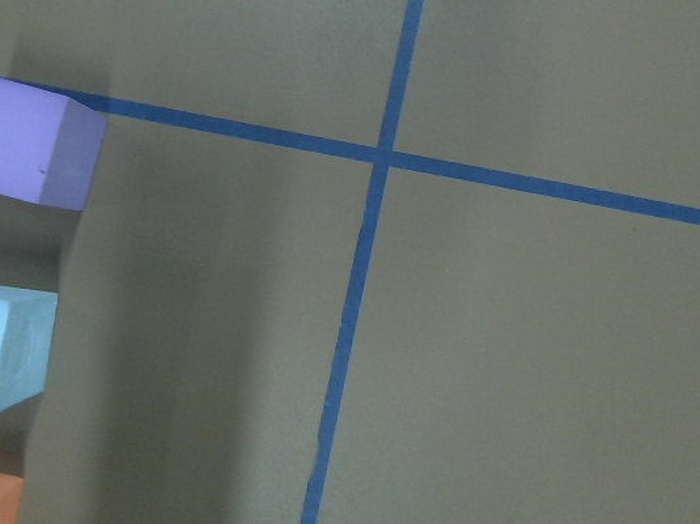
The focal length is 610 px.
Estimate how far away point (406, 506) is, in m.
0.377
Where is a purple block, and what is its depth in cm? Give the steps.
Pixel: (17, 140)
Edges: (5, 195), (34, 88)
Apparent size = √((34 − 5)² + (195 − 88)²) = 111 px
Actual size ≈ 5.9 cm
Distance = focal length × actual size ÷ apparent size = 610 × 5.9 ÷ 111 = 32.4 cm
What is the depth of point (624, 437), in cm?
38.0
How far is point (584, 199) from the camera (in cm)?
38.3
